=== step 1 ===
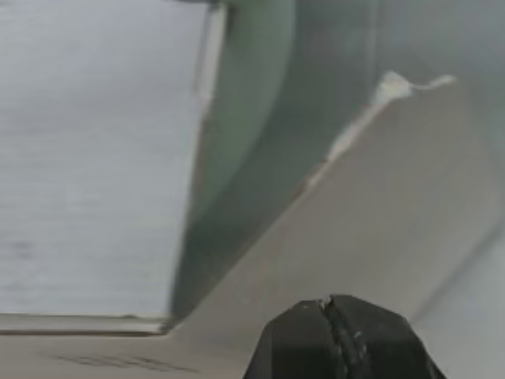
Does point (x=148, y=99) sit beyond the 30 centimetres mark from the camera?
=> No
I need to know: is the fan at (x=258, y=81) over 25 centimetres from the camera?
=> No
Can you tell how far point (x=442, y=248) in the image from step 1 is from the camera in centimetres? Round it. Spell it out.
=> Sixteen centimetres
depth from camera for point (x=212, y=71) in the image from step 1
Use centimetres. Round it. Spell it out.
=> Twelve centimetres
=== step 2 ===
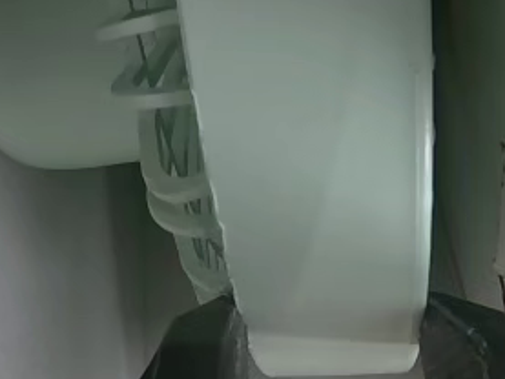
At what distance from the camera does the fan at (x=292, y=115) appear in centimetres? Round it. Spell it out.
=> Eight centimetres
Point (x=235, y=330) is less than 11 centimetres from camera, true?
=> Yes
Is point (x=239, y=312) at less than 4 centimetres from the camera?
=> No
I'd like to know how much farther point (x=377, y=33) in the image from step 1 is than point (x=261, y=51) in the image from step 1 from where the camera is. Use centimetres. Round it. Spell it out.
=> Eight centimetres
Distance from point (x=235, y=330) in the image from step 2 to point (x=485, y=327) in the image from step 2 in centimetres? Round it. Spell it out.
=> Three centimetres
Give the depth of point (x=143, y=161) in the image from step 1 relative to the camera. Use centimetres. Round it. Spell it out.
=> Eleven centimetres
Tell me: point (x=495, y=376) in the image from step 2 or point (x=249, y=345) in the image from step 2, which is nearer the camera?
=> Point (x=495, y=376) in the image from step 2
